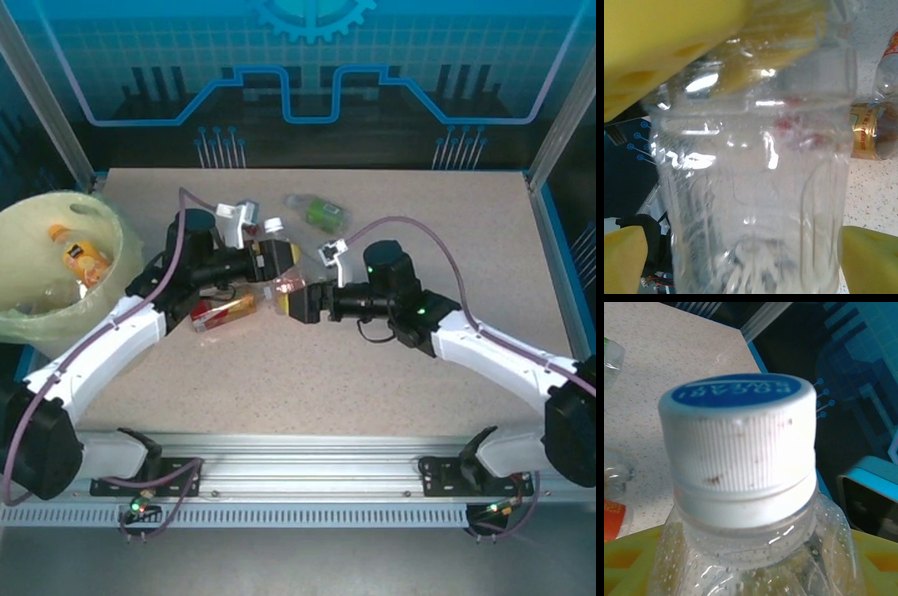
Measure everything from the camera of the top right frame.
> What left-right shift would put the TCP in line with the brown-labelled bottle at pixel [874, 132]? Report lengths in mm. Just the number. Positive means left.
-137
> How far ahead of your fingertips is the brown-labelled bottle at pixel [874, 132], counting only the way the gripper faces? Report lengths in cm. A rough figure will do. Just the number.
16
